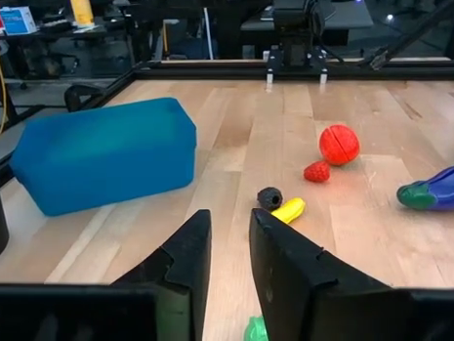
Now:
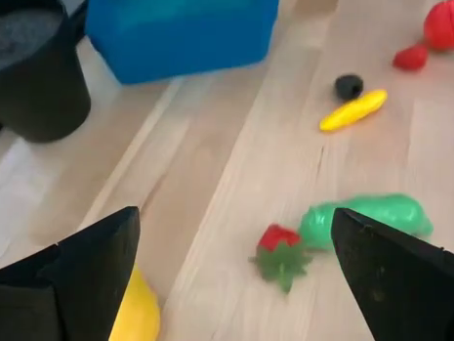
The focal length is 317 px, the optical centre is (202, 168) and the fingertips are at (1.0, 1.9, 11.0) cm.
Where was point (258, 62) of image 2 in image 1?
[185, 186]
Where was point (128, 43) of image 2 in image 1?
[55, 176]
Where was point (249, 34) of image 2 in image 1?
[173, 161]
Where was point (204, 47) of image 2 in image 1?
[132, 174]
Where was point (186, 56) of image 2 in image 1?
[115, 183]
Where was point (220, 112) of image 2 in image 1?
[150, 233]
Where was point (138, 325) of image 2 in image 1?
out of view
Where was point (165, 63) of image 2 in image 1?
[93, 192]
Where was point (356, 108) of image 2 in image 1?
[279, 215]
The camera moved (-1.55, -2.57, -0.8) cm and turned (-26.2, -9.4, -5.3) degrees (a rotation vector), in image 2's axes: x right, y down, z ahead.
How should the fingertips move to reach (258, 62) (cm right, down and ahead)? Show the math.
Same point in image 1: (185, 186)
Lens distortion: small
Without the rotation = (185, 186) rotated by (26.2, 9.4, 5.3) degrees = (244, 34)
Shift in y = 34 − 62 = -28 px
Pixels from centre = 34 − 168 = -134 px
Depth = (focal length × move down − pixels from centre × move ahead) ÷ shift = (317 × (-2.57) − (-134) × (-0.8)) ÷ (-28) = (-814.69 − 107.2) ÷ (-28) = -921.89 ÷ (-28) = 32.9 cm
Right of the camera = (x − centre x) × depth ÷ focal length = (258 − 202) × 32.9 ÷ 317 = 5.8 cm
Down from the camera = (y − centre y) × depth ÷ focal length = (62 − 168) × 32.9 ÷ 317 = -11.0 cm
From the fingertips = (right, down, depth) − fingertips = (5.8, -11.0, 32.9) − (1.0, 1.9, 11.0) = (4.8, -12.9, 21.9) cm
Would the fingertips close on that exact spot? no
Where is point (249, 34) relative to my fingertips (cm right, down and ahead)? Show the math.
Same point in image 1: (173, 161)
Lens distortion: small
Without the rotation = (173, 161) rotated by (26.2, 9.4, 5.3) degrees = (234, 3)
Shift in y = 3 − 34 = -31 px
Pixels from centre = 3 − 168 = -165 px
Depth = (focal length × move down − pixels from centre × move ahead) ÷ shift = (317 × (-2.57) − (-165) × (-0.8)) ÷ (-31) = (-814.69 − 132) ÷ (-31) = -946.69 ÷ (-31) = 30.5 cm
Right of the camera = (x − centre x) × depth ÷ focal length = (249 − 202) × 30.5 ÷ 317 = 4.5 cm
Down from the camera = (y − centre y) × depth ÷ focal length = (34 − 168) × 30.5 ÷ 317 = -12.9 cm
From the fingertips = (right, down, depth) − fingertips = (4.5, -12.9, 30.5) − (1.0, 1.9, 11.0) = (3.5, -14.8, 19.5) cm
Would the fingertips close on that exact spot? no
